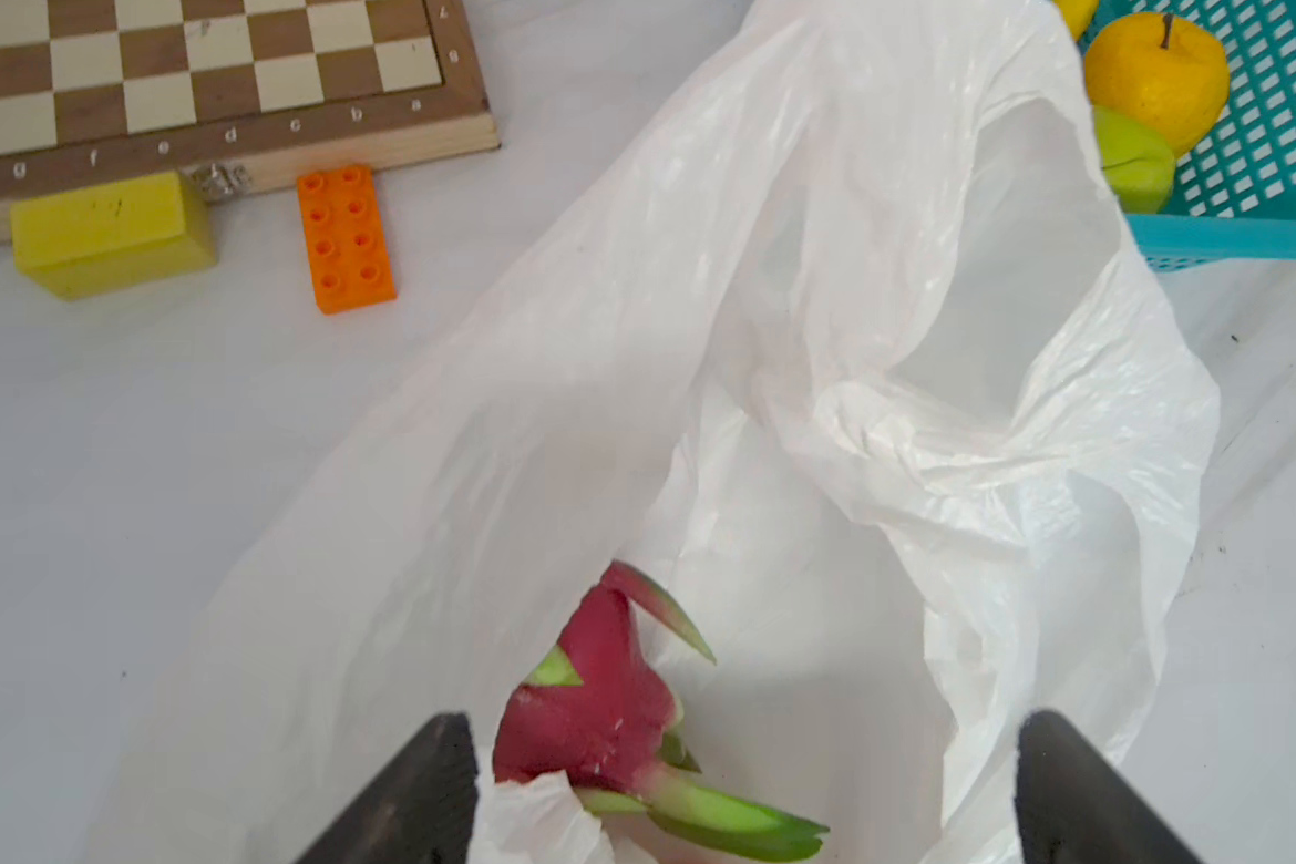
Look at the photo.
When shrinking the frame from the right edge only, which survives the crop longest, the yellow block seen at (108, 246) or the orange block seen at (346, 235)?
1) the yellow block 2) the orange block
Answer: 1
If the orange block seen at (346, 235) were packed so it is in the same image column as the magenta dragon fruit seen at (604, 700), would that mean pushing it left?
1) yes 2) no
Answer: 2
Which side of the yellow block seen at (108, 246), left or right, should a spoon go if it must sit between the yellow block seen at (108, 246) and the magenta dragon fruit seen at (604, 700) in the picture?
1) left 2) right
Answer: 2
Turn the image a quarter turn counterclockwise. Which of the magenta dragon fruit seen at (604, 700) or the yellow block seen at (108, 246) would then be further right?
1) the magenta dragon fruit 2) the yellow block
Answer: 1
